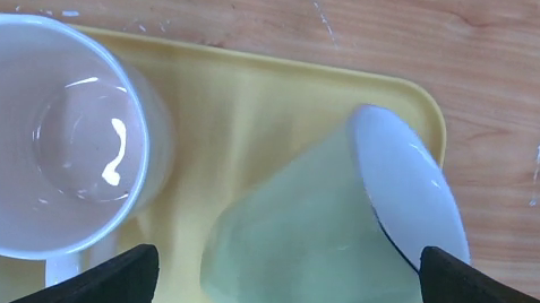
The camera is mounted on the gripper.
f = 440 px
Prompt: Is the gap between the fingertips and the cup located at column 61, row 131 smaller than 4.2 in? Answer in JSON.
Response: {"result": false}

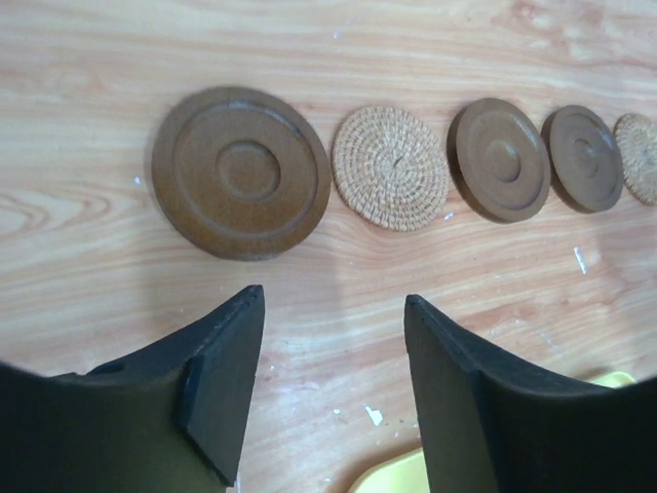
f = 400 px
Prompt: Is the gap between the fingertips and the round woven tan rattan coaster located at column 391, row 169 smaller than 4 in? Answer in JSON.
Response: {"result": false}

